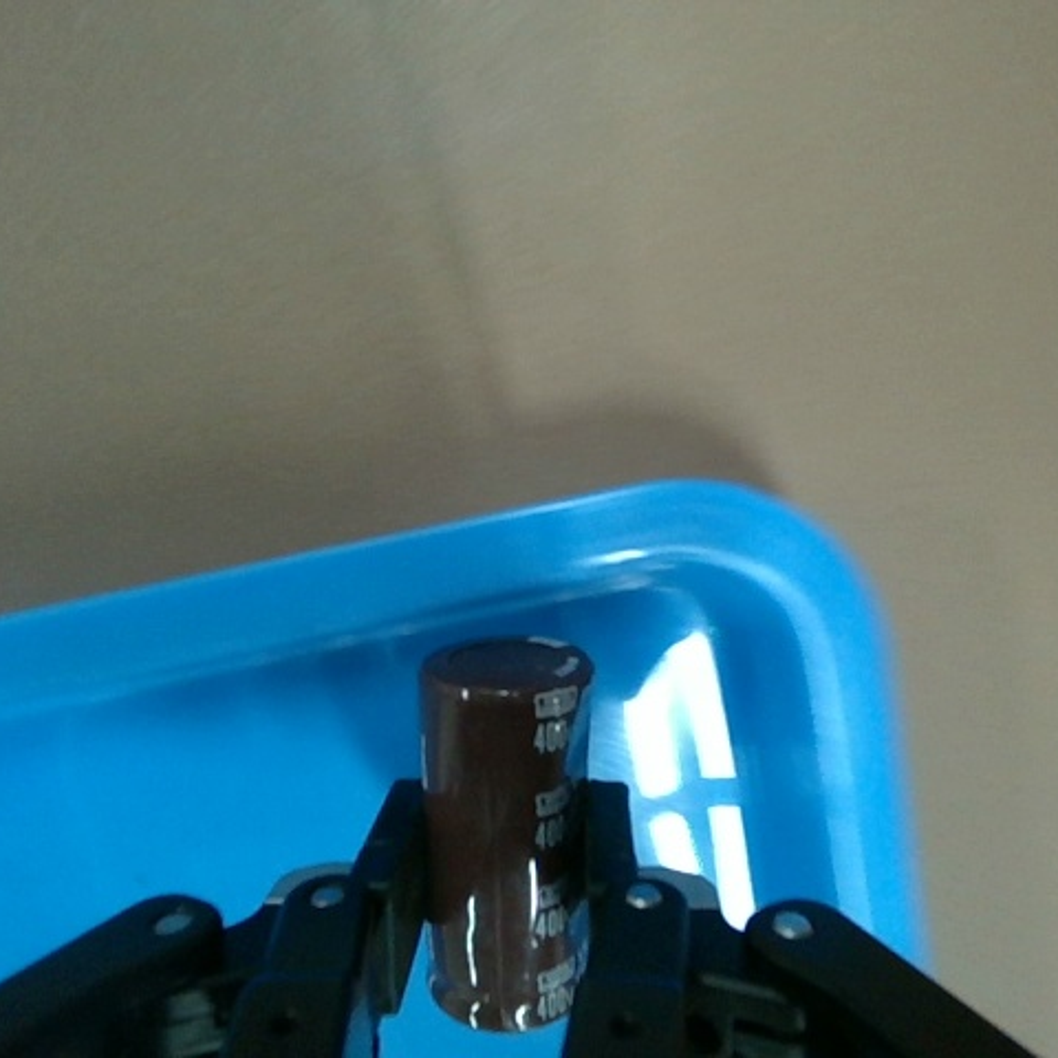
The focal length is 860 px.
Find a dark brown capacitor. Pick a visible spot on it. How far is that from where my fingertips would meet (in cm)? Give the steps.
Where the fingertips would meet: at (506, 861), depth ≈ 16.4 cm
Dark brown capacitor: at (501, 699), depth ≈ 13.3 cm
Ahead = object depth - fingertip depth = 13.3 - 16.4 = -3.1 cm
Right of the fingertips ≈ 0.1 cm
Down from the fingertips ≈ -3.7 cm
Distance = √(ahead² + right² + down²) = √((-3.1)² + 0.1² + (-3.7)²) = 4.8 cm
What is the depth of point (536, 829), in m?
0.138
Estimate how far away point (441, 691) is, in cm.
13.6
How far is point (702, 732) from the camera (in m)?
0.177
